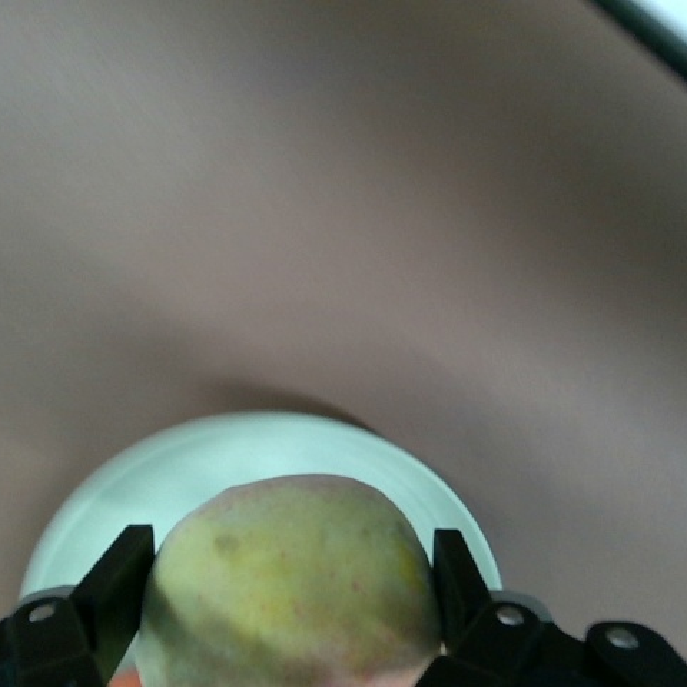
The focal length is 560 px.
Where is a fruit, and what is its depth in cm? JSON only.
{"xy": [294, 580], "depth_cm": 13.1}
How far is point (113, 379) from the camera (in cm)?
26.2
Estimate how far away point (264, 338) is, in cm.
26.5
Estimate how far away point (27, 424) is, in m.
0.261
